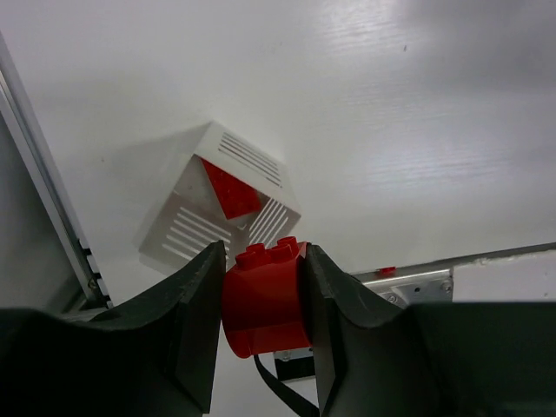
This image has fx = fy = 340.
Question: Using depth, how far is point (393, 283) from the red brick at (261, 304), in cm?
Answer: 26.8cm

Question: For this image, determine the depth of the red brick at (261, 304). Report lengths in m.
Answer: 0.124m

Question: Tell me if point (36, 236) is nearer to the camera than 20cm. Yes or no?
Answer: No

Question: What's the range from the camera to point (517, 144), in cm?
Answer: 31.2cm

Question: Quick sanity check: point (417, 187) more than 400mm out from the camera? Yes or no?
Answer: No

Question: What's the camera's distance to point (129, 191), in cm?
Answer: 30.4cm

